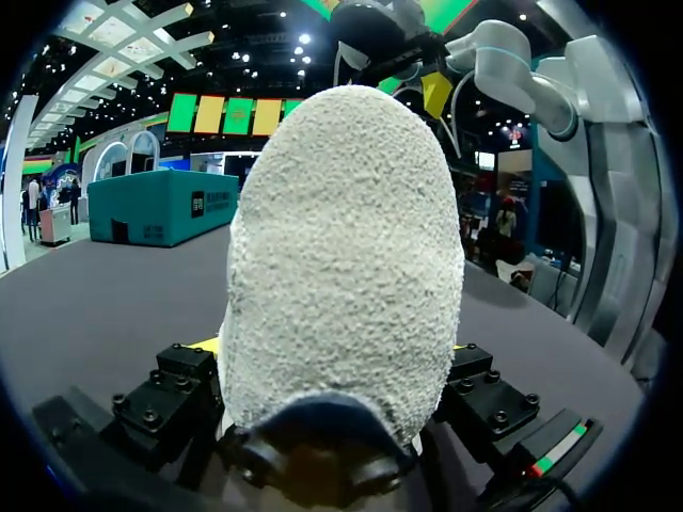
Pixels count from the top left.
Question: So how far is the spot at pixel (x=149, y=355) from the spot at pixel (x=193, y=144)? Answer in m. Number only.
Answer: 6.196

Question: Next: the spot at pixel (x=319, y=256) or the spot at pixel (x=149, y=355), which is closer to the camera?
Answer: spot at pixel (x=319, y=256)

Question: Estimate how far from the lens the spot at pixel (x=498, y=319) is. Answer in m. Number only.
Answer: 0.198

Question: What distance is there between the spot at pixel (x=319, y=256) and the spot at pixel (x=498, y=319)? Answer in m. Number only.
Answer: 0.255

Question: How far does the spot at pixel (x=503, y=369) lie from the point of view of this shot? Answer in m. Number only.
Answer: 0.120

